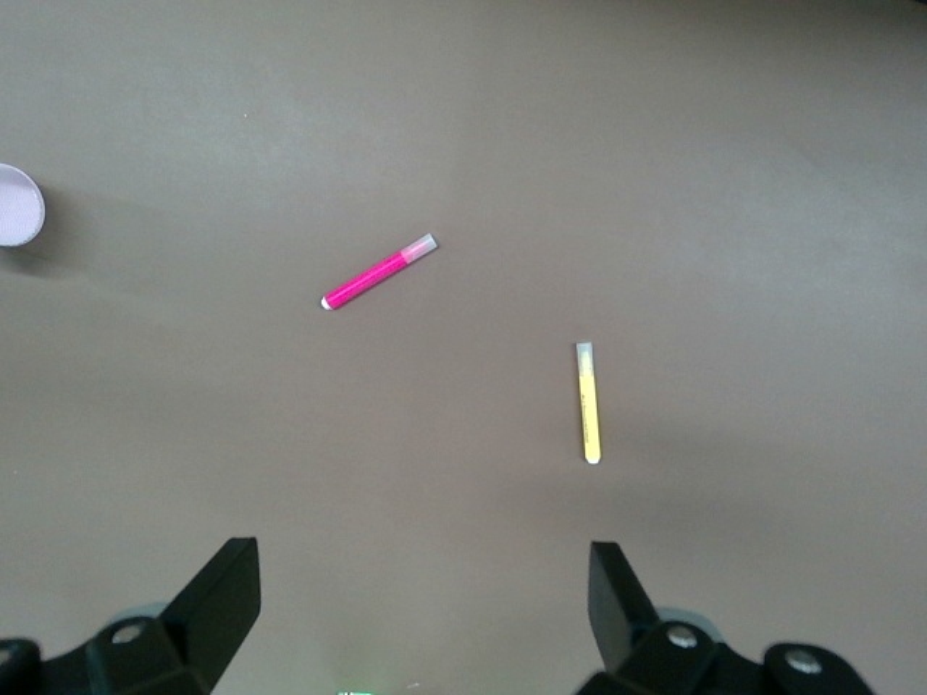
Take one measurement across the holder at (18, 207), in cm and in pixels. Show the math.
Physical span ~ 7.1 cm
Edges: (23, 173), (23, 245)
Span in the image = 245 - 173 = 72 px
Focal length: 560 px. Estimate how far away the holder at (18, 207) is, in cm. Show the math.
Distance = focal length * physical span / span in the image = 560 * 7.1 / 72 = 55.2 cm
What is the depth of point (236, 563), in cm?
13.6
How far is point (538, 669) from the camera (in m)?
0.663
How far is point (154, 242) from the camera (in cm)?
57.8
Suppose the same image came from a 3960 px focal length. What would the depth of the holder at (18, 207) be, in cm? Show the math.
Distance = focal length * physical span / span in the image = 3960 * 7.1 / 72 = 390.5 cm
